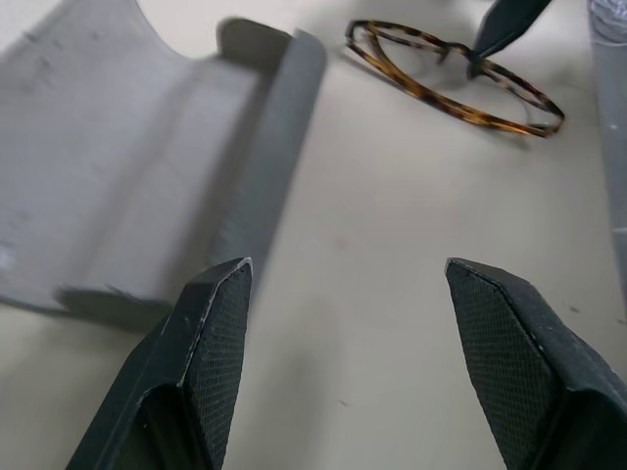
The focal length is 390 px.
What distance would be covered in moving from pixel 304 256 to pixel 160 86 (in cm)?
11.7

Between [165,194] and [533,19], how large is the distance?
205mm

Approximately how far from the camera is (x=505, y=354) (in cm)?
7.2

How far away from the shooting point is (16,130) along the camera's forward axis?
0.138 meters

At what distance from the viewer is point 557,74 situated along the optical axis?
0.796 ft

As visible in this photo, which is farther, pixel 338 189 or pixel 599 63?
pixel 599 63

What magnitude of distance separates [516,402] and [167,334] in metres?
0.062

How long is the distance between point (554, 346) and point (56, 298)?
14.5 centimetres

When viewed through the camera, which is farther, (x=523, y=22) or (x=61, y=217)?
(x=523, y=22)

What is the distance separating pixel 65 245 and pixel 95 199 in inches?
0.87

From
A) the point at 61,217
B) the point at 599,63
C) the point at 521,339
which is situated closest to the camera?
the point at 521,339

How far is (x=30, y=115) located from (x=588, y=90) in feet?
0.965

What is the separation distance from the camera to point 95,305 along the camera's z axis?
0.113 meters

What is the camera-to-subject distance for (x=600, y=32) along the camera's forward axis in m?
0.279

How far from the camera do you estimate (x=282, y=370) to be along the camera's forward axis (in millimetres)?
127

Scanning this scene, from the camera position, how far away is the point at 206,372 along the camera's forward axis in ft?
0.214

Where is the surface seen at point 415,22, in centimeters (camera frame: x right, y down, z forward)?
(6.7, -14.1, 25.4)

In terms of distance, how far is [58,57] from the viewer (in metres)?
0.149

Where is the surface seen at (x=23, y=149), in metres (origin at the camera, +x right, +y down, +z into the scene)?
(-0.107, -0.032, 0.142)

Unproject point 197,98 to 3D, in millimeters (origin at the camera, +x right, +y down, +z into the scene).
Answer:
(-57, -68, 191)

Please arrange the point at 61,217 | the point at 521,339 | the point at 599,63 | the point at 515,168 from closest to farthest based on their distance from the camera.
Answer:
1. the point at 521,339
2. the point at 61,217
3. the point at 515,168
4. the point at 599,63

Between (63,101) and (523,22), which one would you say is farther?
(523,22)

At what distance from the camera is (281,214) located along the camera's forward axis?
0.159m
